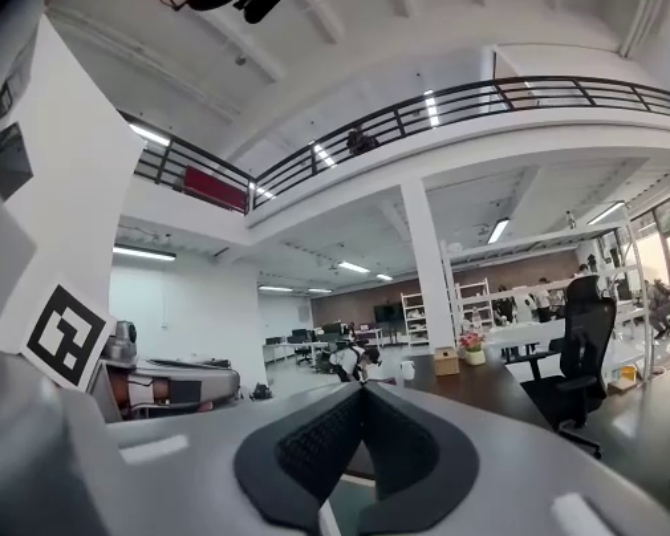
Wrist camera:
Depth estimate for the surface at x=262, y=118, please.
316.2 centimetres
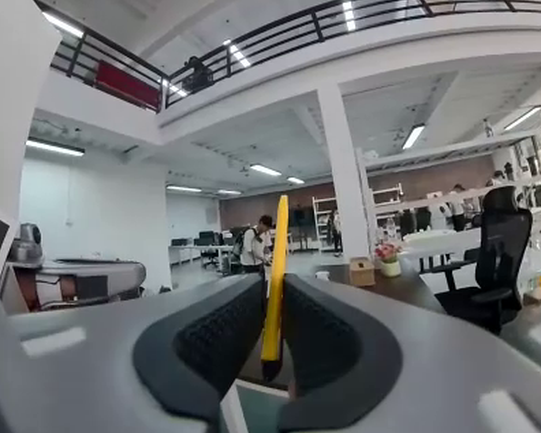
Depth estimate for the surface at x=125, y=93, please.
218.6 centimetres
